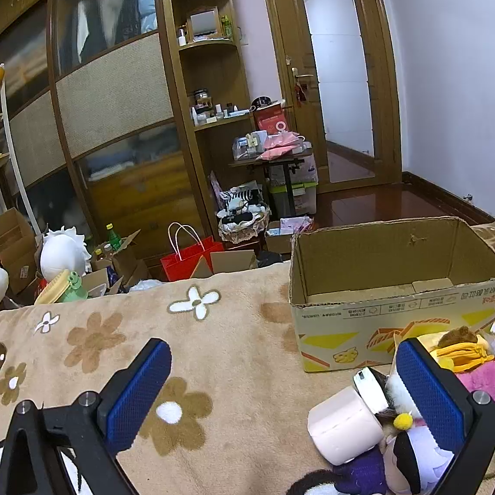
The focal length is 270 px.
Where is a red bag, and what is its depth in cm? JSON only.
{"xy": [180, 264], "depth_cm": 88.8}
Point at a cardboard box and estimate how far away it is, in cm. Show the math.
Pixel: (228, 260)
Edge pixels: (195, 267), (255, 256)
Apparent size = sqrt((255 - 195)^2 + (267 - 256)^2) = 61 px
True size: about 21.0 cm
Depth = focal length * true size / apparent size = 270 * 21.0 / 61 = 93.0 cm
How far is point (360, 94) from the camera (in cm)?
169.9
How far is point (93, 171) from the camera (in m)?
1.166
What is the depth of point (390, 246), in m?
0.354
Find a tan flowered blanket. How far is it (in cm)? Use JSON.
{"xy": [221, 445], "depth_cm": 23.0}
